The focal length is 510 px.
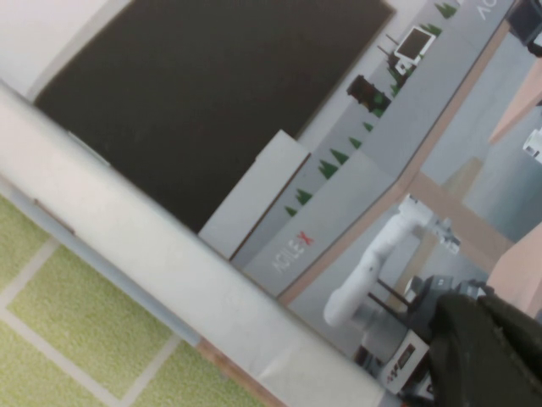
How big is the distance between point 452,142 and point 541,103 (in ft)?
0.10

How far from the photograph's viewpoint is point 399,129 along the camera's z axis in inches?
5.84

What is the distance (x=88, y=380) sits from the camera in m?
0.14

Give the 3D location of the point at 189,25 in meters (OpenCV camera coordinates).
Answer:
(-0.023, -0.054, 0.151)

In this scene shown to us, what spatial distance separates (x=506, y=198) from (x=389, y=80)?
0.156 feet

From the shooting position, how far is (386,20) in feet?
0.51

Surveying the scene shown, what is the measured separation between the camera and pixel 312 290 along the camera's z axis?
13.9cm

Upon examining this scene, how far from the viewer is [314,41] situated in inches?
5.99

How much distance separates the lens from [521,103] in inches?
5.96

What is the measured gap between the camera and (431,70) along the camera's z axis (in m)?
0.15

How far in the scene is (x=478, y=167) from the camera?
147mm

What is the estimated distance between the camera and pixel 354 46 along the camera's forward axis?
0.15 meters

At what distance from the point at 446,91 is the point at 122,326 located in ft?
0.38

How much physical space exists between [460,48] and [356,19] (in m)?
0.03

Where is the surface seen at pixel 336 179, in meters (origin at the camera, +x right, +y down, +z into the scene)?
(0.019, -0.009, 0.144)

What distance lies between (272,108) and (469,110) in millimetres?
57

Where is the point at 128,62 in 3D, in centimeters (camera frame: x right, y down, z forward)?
(-4.1, -4.4, 15.2)

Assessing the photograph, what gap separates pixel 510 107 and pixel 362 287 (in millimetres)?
69
